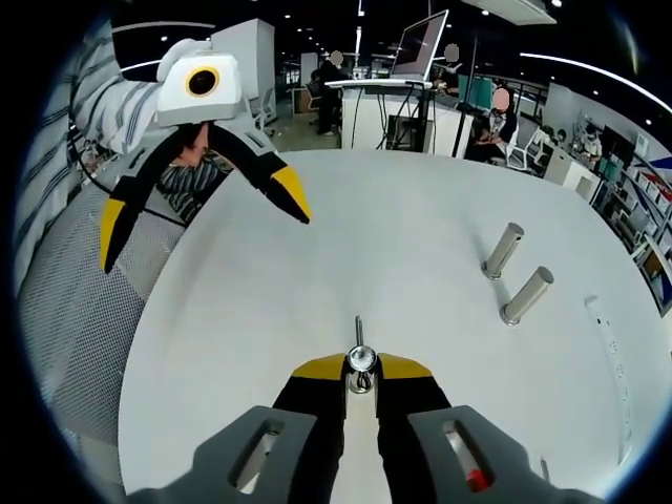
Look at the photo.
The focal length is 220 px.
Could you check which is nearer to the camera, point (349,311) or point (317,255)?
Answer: Point (349,311)
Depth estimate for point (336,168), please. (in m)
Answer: 0.393 meters
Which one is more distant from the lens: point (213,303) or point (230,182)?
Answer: Point (230,182)
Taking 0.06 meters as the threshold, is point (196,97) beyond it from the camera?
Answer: Yes
